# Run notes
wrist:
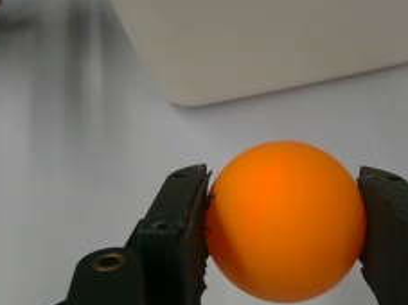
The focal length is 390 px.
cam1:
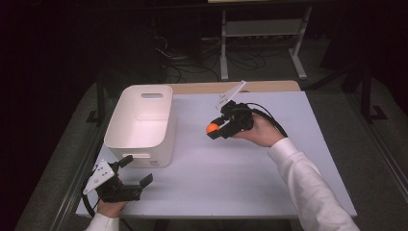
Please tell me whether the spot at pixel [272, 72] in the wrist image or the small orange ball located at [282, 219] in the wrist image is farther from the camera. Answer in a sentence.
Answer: The spot at pixel [272, 72] in the wrist image is the more distant one.
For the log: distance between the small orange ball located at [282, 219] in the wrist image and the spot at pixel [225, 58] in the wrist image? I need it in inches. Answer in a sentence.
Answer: It comes to 7.4 in.
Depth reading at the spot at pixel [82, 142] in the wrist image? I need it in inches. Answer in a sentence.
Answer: The spot at pixel [82, 142] in the wrist image sits about 11.7 in away.
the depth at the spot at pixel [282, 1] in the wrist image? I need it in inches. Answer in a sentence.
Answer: The spot at pixel [282, 1] in the wrist image sits about 8.4 in away.
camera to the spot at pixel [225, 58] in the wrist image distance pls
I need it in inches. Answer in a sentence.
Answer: It's 9.7 in away.
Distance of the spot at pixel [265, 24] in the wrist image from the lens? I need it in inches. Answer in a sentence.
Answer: It's 8.9 in away.
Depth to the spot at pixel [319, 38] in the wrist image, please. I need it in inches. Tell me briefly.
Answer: Estimated at 9.5 in.
